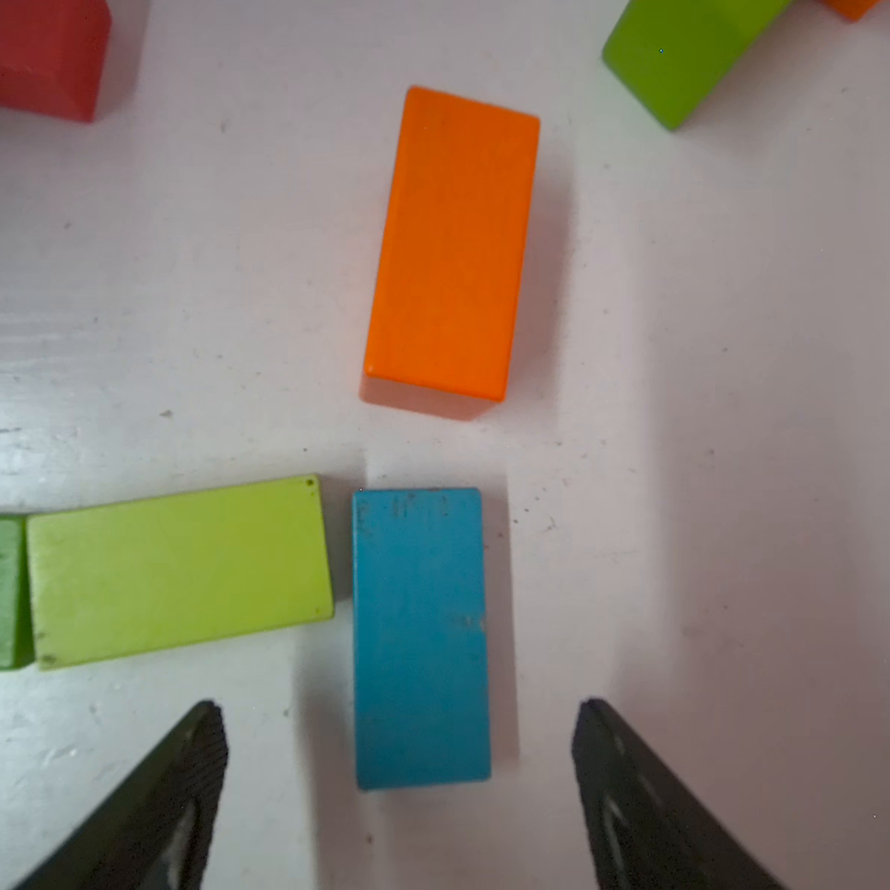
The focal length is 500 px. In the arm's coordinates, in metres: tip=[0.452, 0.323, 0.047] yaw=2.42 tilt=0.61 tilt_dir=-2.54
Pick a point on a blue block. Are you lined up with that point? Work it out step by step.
Blue block: at (420, 633)
Spot straight below the gripper: (400, 705)
Gap right in the image ~ 0.004 m
Gap up in the image ~ 0.014 m
Image right, in the arm's axes = (cos(yaw), sin(yaw)) = (cos(2.42), sin(2.42)) = (-0.751, 0.661)
Image up, in the arm's axes = (-sin(yaw), cos(yaw)) = (-0.661, -0.751)
Move = gap right * image right + gap up * image up = 0.004 * (-0.751, 0.661) + 0.014 * (-0.661, -0.751) = (-0.012, -0.008) m
Target = tip + move = (0.452, 0.323) + (-0.012, -0.008) = (0.440, 0.315) m
Length of the move = sqrt((-0.012)**2 + (-0.008)**2) = 0.014 m
Lined up (within 0.02 m)? 0.014 < 0.02, so yes
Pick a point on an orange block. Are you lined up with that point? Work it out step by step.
Orange block: at (449, 247)
Spot straight below the gripper: (400, 705)
Gap right in the image ~ 0.006 m
Gap up in the image ~ 0.088 m
Image right, in the arm's axes = (cos(yaw), sin(yaw)) = (cos(2.42), sin(2.42)) = (-0.751, 0.661)
Image up, in the arm's axes = (-sin(yaw), cos(yaw)) = (-0.661, -0.751)
Move = gap right * image right + gap up * image up = 0.006 * (-0.751, 0.661) + 0.088 * (-0.661, -0.751) = (-0.063, -0.062) m
Target = tip + move = (0.452, 0.323) + (-0.063, -0.062) = (0.389, 0.261) m
Length of the move = sqrt((-0.063)**2 + (-0.062)**2) = 0.088 m
Lined up (within 0.02 m)? 0.088 >= 0.02, so no
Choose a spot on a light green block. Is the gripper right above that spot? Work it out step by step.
Light green block: at (181, 570)
Spot straight below the gripper: (400, 705)
Gap right in the image ~ -0.047 m
Gap up in the image ~ 0.026 m
Image right, in the arm's axes = (cos(yaw), sin(yaw)) = (cos(2.42), sin(2.42)) = (-0.751, 0.661)
Image up, in the arm's axes = (-sin(yaw), cos(yaw)) = (-0.661, -0.751)
Move = gap right * image right + gap up * image up = -0.047 * (-0.751, 0.661) + 0.026 * (-0.661, -0.751) = (0.018, -0.051) m
Target = tip + move = (0.452, 0.323) + (0.018, -0.051) = (0.470, 0.272) m
Length of the move = sqrt(0.018**2 + (-0.051)**2) = 0.054 m
Lined up (within 0.02 m)? 0.054 >= 0.02, so no
